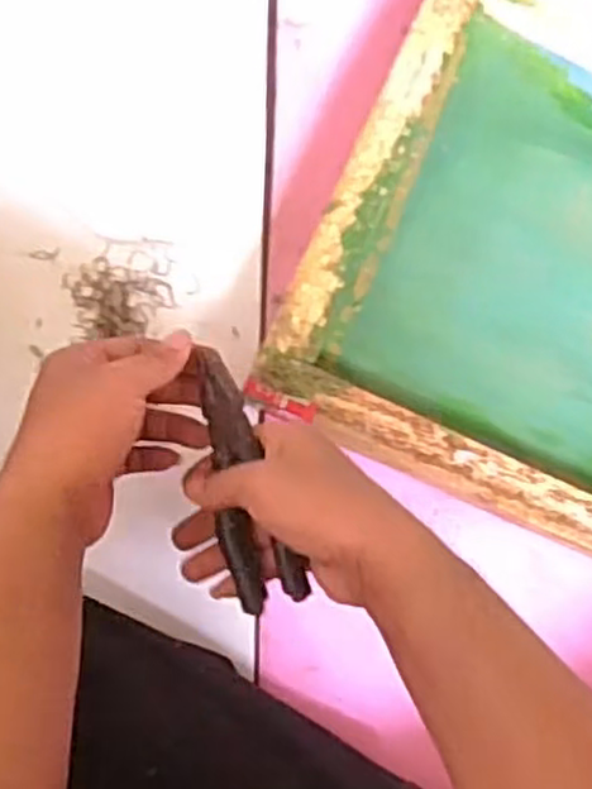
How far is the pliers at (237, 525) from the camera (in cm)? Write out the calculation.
Edges: (202, 347), (298, 603)
Real size parallel to the image plane: about 15.3 cm
Size in the image = sqrt((298 - 202)^2 + (603 - 347)^2) = 273 px
Focal length: about 900 px
Distance = focal length * real size / size in the image = 900 * 15.3 / 273 = 50.4 cm
